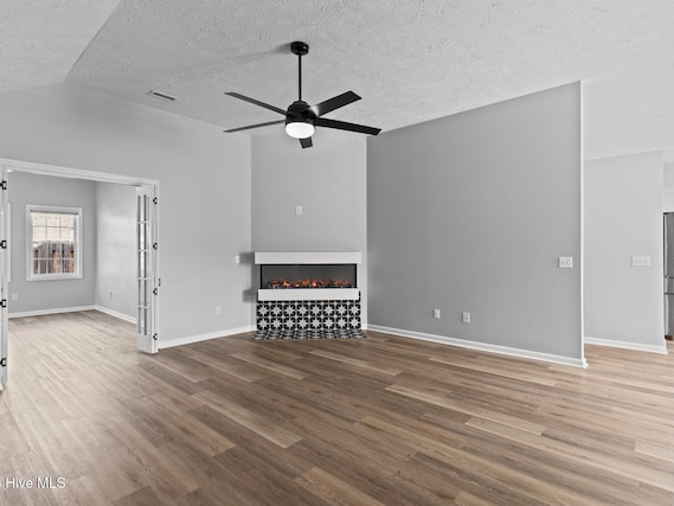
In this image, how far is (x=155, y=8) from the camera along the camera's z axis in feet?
8.63

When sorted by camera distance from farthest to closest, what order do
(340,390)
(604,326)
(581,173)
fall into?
(604,326)
(581,173)
(340,390)

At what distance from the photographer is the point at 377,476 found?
6.68ft

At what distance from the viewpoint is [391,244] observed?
549cm

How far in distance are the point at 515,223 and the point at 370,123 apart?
2.35 metres

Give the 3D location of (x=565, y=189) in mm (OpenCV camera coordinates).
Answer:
(2460, -688, 3953)

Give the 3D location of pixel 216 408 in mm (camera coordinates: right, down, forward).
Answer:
(-960, 1234, 2919)

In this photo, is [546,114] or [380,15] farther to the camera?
[546,114]

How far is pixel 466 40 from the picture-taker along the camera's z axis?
3044 mm

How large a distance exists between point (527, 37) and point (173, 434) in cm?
402

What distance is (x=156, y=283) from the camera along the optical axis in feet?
15.2

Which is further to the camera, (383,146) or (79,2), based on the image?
(383,146)

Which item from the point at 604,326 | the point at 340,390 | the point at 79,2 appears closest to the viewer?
the point at 79,2

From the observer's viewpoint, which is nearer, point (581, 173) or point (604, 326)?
point (581, 173)

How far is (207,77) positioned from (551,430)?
4316mm

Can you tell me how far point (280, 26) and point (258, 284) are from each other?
3.79 metres

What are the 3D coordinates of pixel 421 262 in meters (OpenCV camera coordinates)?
(1.19, 0.13, 5.17)

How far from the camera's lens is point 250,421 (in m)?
2.69

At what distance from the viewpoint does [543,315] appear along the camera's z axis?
410 centimetres

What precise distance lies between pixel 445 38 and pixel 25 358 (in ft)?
18.4

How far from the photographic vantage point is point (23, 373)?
12.3ft

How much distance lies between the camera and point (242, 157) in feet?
18.7

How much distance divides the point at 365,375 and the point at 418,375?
0.53 m
